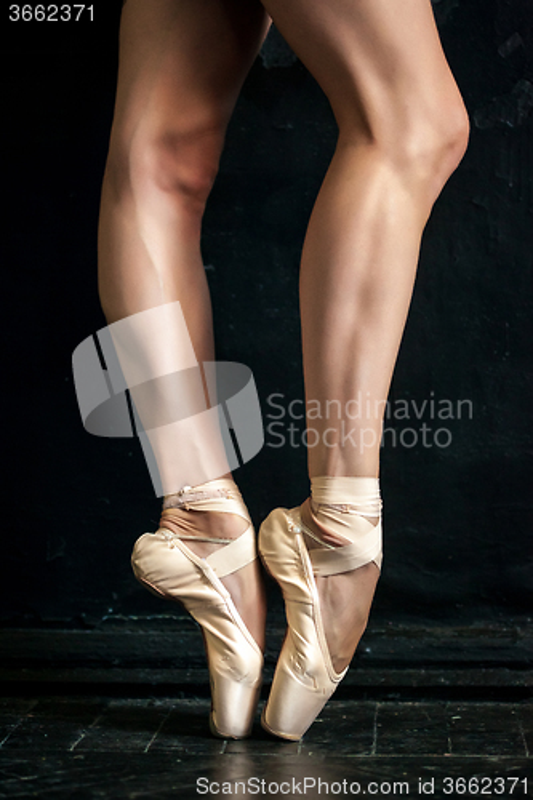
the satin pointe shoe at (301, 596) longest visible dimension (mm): 250
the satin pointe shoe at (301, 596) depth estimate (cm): 114
